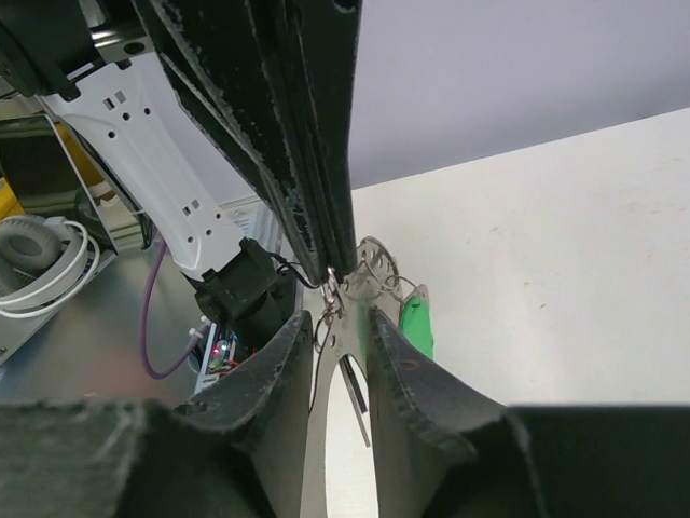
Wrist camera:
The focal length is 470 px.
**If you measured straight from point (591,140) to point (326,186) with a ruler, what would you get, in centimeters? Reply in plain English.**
As the crow flies, point (591,140) to point (326,186) is 65.6 cm.

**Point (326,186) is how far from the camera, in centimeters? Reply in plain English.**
From the lens, point (326,186) is about 12.1 cm away.

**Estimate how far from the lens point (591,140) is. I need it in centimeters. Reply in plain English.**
Seen from the camera, point (591,140) lies at a depth of 65.5 cm.

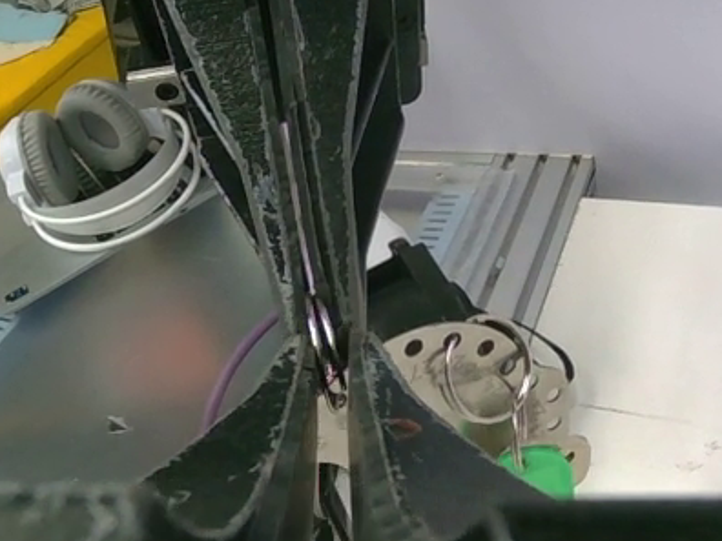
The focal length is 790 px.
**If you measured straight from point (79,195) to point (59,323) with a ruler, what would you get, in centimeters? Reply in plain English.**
As the crow flies, point (79,195) to point (59,323) is 17.8 cm.

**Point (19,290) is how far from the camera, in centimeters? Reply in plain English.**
From the lens, point (19,290) is about 72.5 cm away.

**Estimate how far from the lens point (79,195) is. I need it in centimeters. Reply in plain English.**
Seen from the camera, point (79,195) lies at a depth of 82.2 cm.

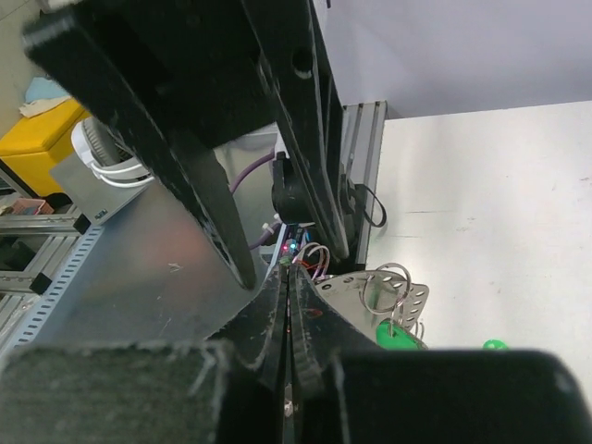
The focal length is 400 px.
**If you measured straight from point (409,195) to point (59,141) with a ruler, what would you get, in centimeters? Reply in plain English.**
As the crow flies, point (409,195) to point (59,141) is 207.8 cm.

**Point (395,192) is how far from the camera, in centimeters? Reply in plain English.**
From the lens, point (395,192) is about 55.6 cm away.

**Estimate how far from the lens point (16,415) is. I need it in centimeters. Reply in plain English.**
Seen from the camera, point (16,415) lies at a depth of 2.9 cm.

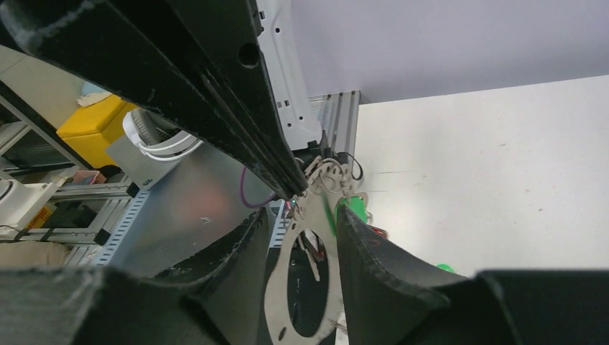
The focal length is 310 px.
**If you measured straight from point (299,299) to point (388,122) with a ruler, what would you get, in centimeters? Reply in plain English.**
As the crow flies, point (299,299) to point (388,122) is 38.9 cm.

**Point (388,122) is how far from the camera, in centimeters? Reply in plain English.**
From the lens, point (388,122) is about 63.6 cm away.

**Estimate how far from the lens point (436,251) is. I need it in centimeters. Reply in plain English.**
Seen from the camera, point (436,251) lies at a depth of 43.4 cm.

